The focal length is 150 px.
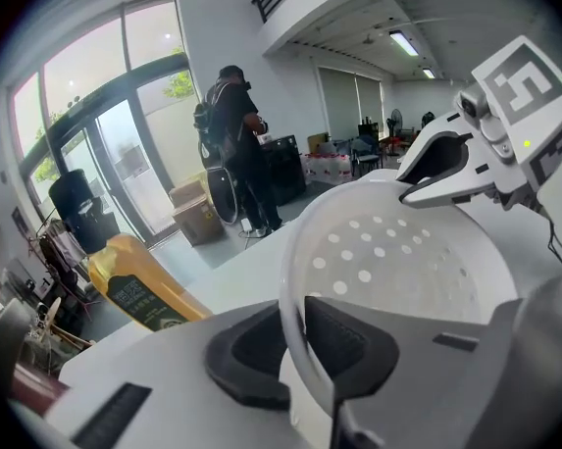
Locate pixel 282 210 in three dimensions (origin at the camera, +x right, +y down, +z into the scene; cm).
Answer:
(2.5, -18.9, 197.1)

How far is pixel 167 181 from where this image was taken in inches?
80.78

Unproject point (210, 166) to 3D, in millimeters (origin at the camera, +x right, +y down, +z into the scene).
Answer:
(-545, -442, 1048)

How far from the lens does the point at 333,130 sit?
3.01 metres

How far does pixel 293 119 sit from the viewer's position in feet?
7.94

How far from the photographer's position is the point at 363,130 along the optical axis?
121.03 inches

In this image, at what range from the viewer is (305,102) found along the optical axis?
2378 mm

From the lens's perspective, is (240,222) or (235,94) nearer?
(235,94)

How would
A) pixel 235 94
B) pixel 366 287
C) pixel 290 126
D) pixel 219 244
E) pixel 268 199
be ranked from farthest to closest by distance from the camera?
1. pixel 290 126
2. pixel 219 244
3. pixel 268 199
4. pixel 235 94
5. pixel 366 287

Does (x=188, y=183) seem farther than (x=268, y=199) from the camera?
Yes

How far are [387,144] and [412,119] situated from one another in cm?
163.2

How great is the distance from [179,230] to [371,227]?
2.83m

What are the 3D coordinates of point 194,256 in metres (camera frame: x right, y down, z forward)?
(-1.055, 0.387, 1.682)

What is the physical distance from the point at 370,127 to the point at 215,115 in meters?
3.80

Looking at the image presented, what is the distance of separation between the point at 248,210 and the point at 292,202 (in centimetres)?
87.8

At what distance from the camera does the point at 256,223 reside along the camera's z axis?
1.47m

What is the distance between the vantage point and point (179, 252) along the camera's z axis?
183.3 centimetres

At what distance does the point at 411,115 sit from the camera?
320.2 cm

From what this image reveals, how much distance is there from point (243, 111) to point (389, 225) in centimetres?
108.2

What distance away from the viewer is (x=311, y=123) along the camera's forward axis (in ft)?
8.61

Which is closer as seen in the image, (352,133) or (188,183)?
(188,183)

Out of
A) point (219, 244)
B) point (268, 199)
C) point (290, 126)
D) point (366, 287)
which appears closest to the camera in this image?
point (366, 287)

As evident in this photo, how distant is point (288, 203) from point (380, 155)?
2508 mm
